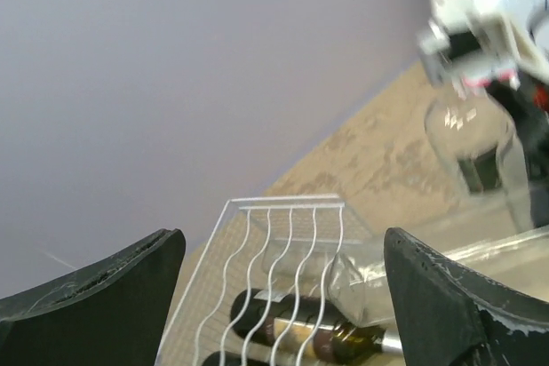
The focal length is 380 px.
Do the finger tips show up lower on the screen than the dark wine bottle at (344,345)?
No.

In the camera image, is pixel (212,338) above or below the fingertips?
Pixel (212,338) appears below the fingertips in the camera image.

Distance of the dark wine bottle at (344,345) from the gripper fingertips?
From the fingertips, the distance to the dark wine bottle at (344,345) comes to 34.4 centimetres.

